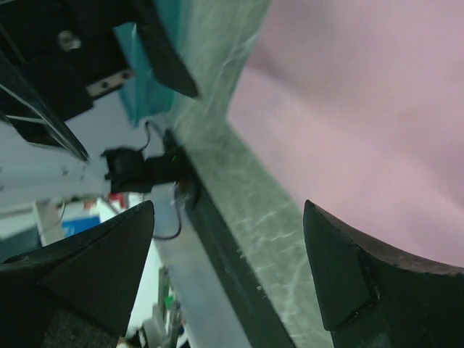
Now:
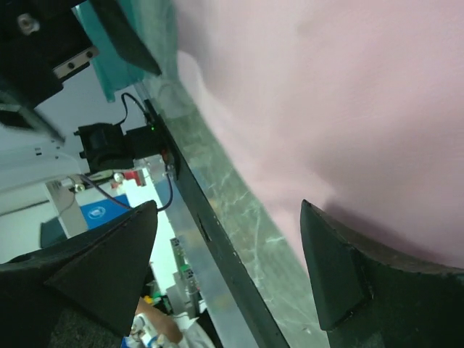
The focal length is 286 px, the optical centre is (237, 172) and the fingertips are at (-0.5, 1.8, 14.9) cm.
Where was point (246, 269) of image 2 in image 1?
[273, 304]
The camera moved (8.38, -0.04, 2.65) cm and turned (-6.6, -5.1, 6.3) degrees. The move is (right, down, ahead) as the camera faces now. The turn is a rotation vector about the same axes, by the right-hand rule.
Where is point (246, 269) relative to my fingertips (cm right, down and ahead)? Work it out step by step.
Same point in image 1: (273, 304)
Lens distortion: small
Corrected for the turn = (273, 304) rotated by (6.6, 5.1, -6.3) degrees = (309, 262)
Disparity in x = 309 − 246 = 63 px
Pixels from centre = 309 − 237 = 72 px
Depth = (focal length × move right − pixels from centre × move ahead) / disparity = (286 × 8.38 − 72 × 2.65) / 63 = (2396.68 − 190.8) / 63 = 2205.88 / 63 = 35.0 cm
Right of the camera = (x − centre x) × depth / focal length = (246 − 237) × 35.0 / 286 = 1.1 cm
Down from the camera = (y − centre y) × depth / focal length = (269 − 172) × 35.0 / 286 = 11.9 cm
Offset = (right, down, depth) − fingertips = (1.1, 11.9, 35.0) − (-0.5, 1.8, 14.9) = (1.6, 10.1, 20.1) cm
Between the fingers? no
